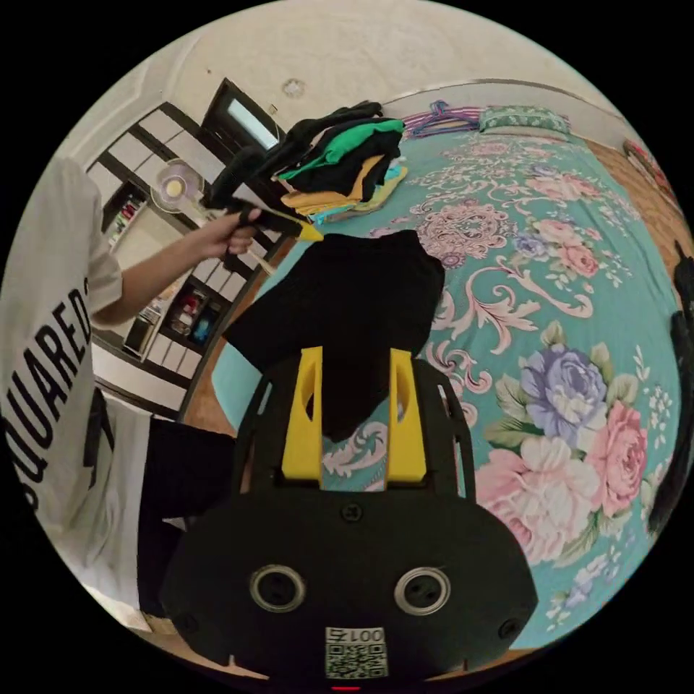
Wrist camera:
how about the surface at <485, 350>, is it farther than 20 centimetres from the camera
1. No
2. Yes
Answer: 2
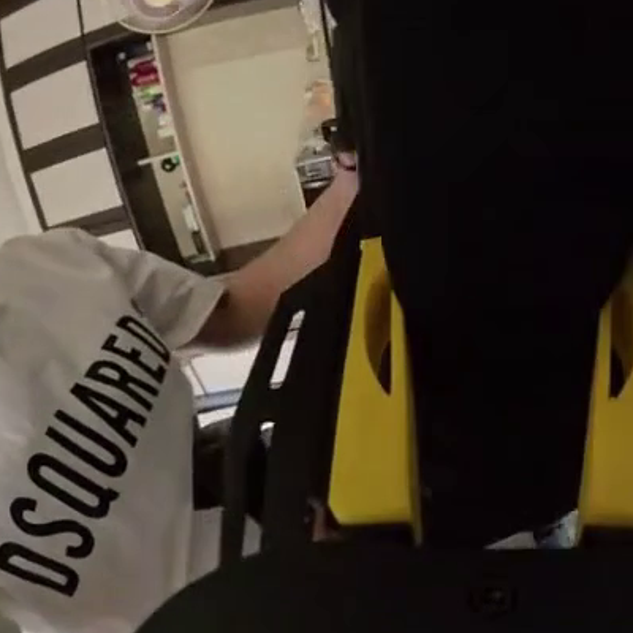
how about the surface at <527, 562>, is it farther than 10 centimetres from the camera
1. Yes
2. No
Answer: 2
